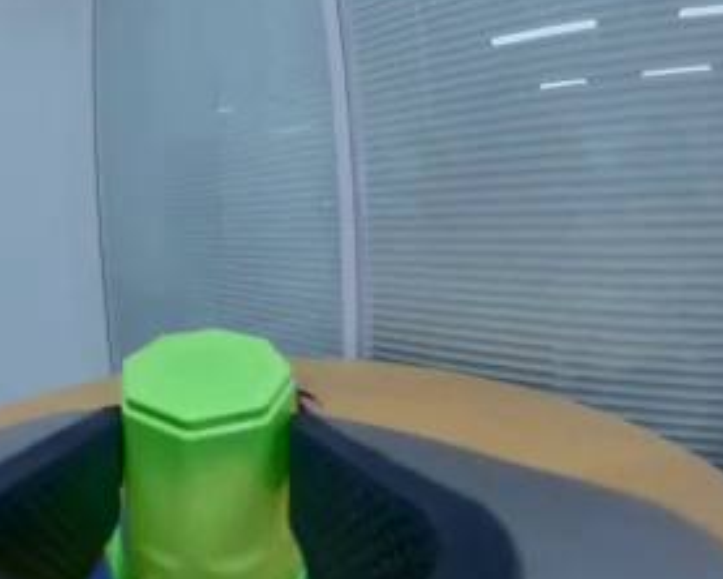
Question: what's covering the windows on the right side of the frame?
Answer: Those are horizontal slatted blinds behind the glass.

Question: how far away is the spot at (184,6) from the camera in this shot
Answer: 0.882 m

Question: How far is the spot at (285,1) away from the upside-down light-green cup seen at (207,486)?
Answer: 0.975 m

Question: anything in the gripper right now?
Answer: a green cup-like object

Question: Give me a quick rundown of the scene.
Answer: A bright green, faceted cup-like object sits between two dark gripper fingers at the lower left. Behind it is a curved surface with a grey middle and a wood-coloured edge. The background is a pale wall and glass panels with horizontal blinds, with ceiling lights reflecting in the glass.

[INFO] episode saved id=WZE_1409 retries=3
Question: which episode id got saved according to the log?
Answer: The saved episode id is WZE_1409.

